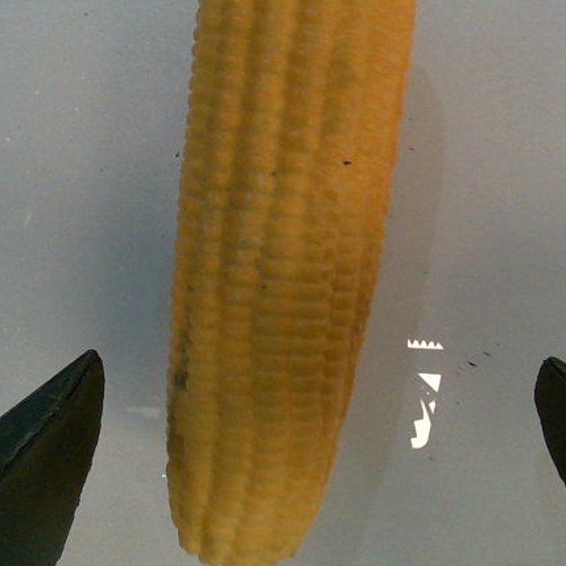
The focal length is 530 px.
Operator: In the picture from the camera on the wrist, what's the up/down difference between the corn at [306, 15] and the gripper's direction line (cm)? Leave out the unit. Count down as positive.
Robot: -6.0
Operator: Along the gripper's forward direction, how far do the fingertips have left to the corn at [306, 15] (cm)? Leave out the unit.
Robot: 2.9
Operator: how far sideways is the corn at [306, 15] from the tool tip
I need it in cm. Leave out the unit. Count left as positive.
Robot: 0.2
